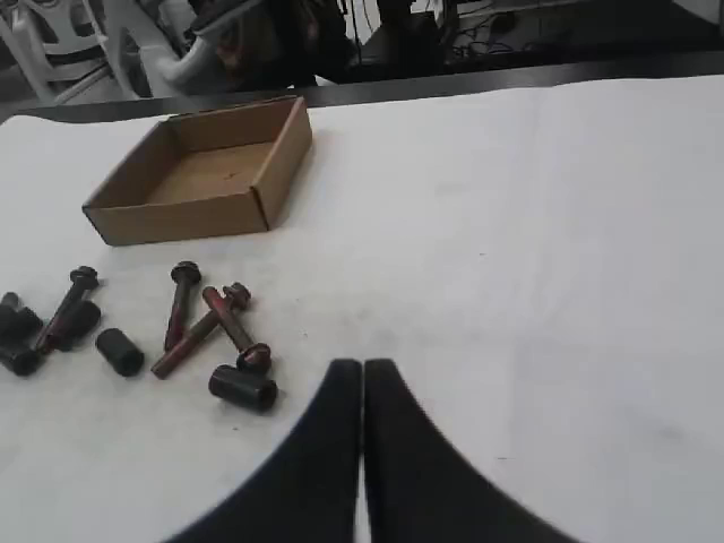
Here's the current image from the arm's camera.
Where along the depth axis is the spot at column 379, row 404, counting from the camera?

About 95 millimeters.

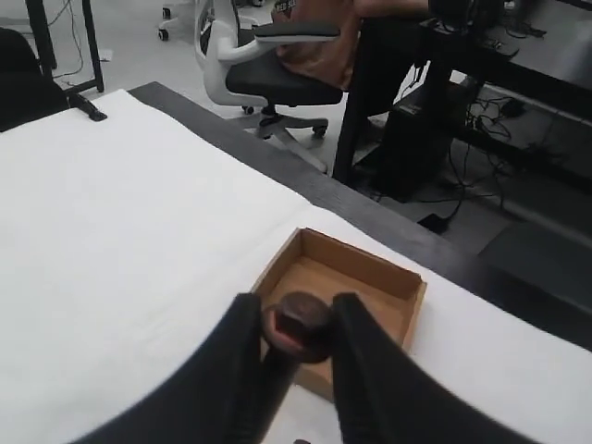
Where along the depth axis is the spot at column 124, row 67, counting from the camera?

About 2341 millimeters.

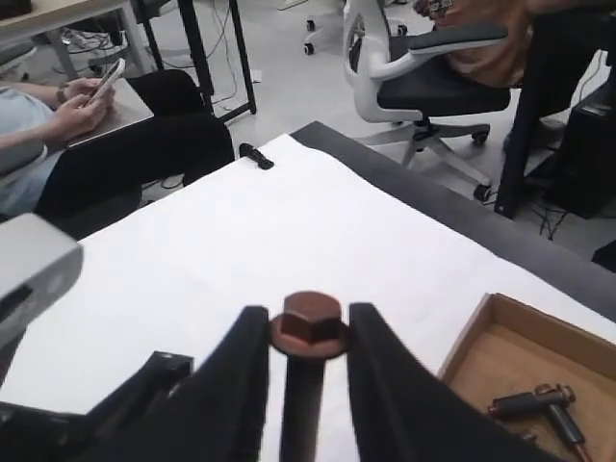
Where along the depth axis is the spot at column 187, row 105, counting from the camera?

About 1408 millimeters.

